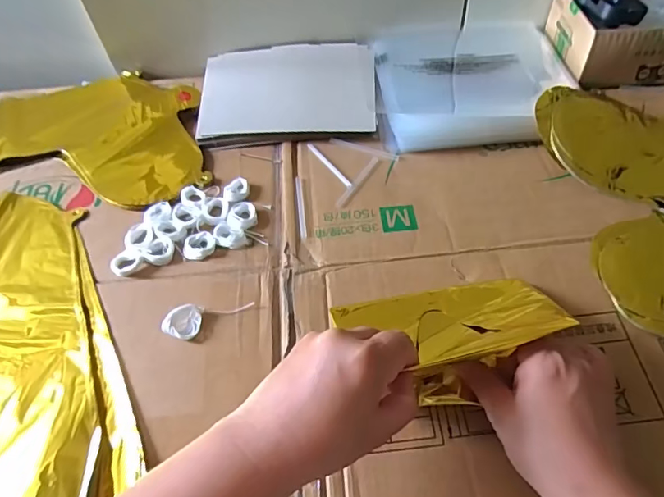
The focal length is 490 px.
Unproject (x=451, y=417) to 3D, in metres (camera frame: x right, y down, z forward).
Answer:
(0.089, 0.126, 0.357)

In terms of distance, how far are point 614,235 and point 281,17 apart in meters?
0.537

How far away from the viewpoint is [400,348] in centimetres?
27.7

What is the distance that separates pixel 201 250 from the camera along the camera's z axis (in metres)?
0.467

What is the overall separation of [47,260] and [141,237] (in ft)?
0.294

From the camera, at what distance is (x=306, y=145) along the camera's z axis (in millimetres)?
558

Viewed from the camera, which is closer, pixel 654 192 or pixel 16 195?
pixel 654 192

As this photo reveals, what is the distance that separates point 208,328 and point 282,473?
195 millimetres

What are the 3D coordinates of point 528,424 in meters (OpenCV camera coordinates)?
(0.120, 0.107, 0.289)

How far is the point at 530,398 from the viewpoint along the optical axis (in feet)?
0.965

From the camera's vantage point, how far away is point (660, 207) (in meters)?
0.457

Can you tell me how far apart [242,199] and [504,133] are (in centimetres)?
29.3

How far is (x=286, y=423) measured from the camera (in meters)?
0.248

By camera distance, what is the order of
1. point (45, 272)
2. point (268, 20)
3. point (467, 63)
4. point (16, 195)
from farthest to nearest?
point (268, 20) > point (467, 63) > point (16, 195) > point (45, 272)

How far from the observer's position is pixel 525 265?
1.418ft

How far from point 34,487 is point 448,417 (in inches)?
11.94

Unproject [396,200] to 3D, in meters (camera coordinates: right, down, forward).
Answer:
(0.066, -0.048, 0.494)

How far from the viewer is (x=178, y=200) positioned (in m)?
0.507

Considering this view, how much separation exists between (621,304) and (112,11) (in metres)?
0.662

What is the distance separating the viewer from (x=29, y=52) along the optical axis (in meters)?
1.176

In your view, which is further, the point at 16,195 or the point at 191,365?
the point at 16,195

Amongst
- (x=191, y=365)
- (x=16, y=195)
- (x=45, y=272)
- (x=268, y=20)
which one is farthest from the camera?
(x=268, y=20)
